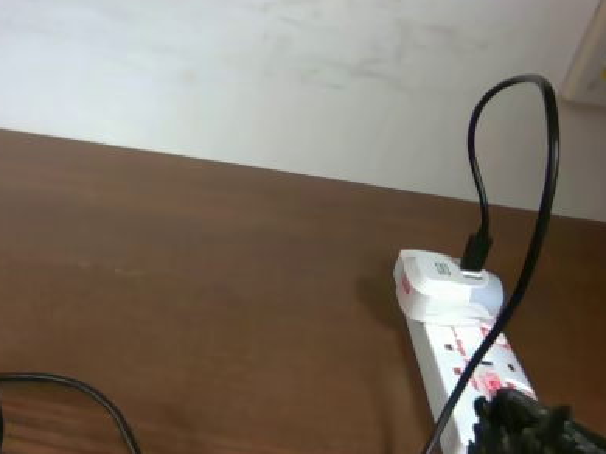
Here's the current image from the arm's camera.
the white adapter at x=449, y=297 L-R distance from jaws: Right by 13.9cm.
end effector to the white adapter at x=449, y=297 axial: 22.5cm.
